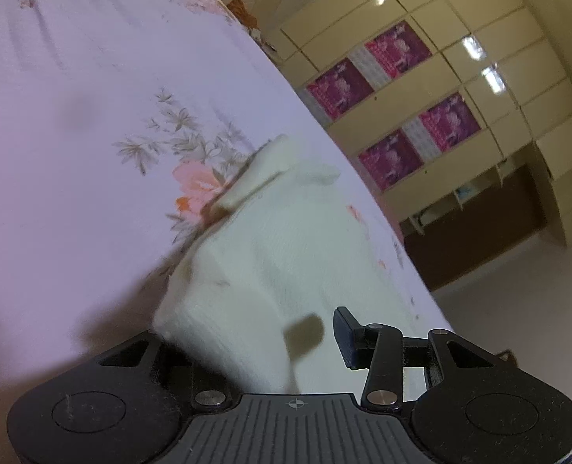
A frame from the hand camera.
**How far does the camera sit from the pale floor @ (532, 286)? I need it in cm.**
216.4

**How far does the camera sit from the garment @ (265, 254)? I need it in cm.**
15.7

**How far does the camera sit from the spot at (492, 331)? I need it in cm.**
219.0

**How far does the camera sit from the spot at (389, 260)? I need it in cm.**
39.5

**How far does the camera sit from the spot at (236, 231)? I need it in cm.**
14.6

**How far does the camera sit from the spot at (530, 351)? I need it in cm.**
166.2

